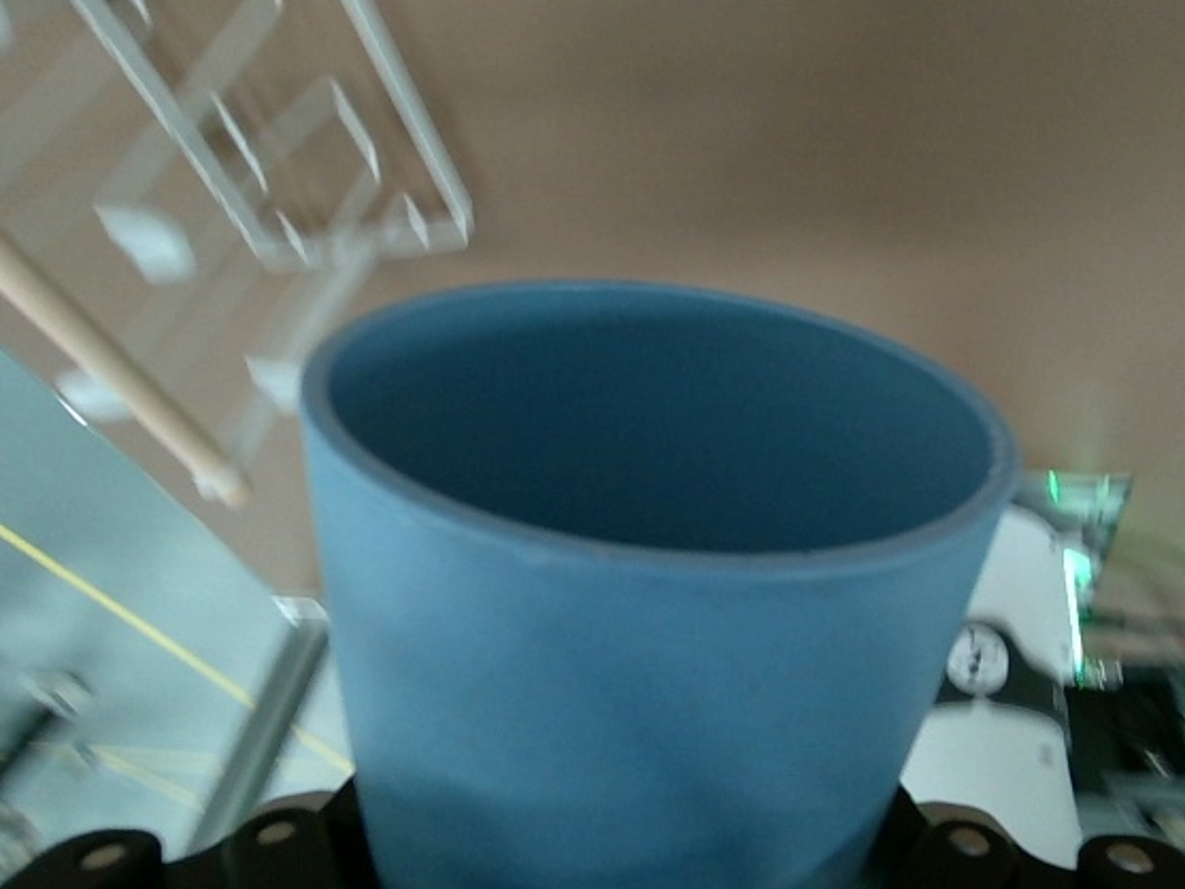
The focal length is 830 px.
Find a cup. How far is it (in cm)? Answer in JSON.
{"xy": [639, 605], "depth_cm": 6.7}
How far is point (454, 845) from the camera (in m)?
0.088
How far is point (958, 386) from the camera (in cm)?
11.0
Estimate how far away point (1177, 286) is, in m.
0.416
